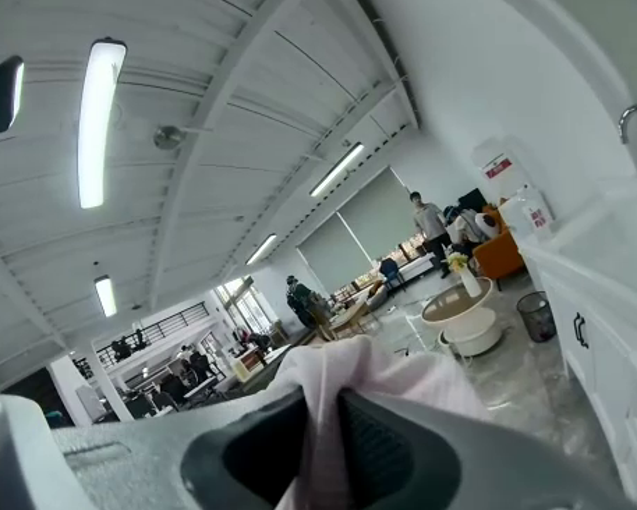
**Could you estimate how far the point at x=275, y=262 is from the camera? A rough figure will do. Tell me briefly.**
Seen from the camera, the point at x=275, y=262 lies at a depth of 219 inches.

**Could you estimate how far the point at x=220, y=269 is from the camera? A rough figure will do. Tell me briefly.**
Seen from the camera, the point at x=220, y=269 lies at a depth of 191 inches.

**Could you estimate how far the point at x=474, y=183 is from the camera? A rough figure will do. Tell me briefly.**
Seen from the camera, the point at x=474, y=183 lies at a depth of 125 inches.

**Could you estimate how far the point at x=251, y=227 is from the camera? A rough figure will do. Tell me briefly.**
Seen from the camera, the point at x=251, y=227 lies at a depth of 171 inches.

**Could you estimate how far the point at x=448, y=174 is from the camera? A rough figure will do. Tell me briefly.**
Seen from the camera, the point at x=448, y=174 lies at a depth of 154 inches.

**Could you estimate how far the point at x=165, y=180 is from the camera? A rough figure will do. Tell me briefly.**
Seen from the camera, the point at x=165, y=180 lies at a depth of 78 inches.

